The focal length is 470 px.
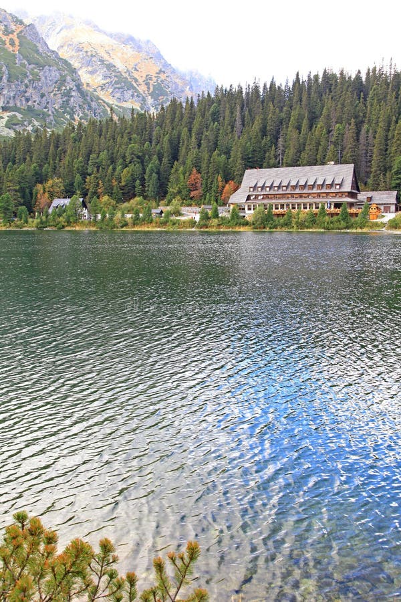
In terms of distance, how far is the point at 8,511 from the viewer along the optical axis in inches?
444

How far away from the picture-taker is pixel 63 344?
2495 cm

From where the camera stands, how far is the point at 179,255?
67.6 meters

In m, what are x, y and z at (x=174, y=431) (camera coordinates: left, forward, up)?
(0.88, 15.51, -4.34)

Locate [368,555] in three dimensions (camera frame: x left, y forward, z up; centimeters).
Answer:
(-363, 1009, -550)

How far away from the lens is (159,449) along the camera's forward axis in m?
14.4

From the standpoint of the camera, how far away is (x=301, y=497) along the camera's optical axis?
476 inches

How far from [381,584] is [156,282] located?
3743 centimetres

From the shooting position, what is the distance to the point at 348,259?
6156 cm

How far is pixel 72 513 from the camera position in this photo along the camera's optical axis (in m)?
11.3

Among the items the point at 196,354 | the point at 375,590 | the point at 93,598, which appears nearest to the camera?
the point at 93,598

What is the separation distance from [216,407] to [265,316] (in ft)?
50.2

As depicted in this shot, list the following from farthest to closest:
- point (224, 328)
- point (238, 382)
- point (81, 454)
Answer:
point (224, 328) → point (238, 382) → point (81, 454)

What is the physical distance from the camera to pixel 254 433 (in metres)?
15.5

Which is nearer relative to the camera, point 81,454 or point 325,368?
point 81,454

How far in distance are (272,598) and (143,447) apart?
651cm

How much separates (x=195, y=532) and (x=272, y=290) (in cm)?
3218

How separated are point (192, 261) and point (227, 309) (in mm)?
27813

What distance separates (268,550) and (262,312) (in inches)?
937

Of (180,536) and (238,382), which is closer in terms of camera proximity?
(180,536)

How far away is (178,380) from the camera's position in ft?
66.0

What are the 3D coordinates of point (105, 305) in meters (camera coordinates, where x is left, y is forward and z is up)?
(7.13, 34.97, -0.33)

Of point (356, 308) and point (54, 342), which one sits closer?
point (54, 342)
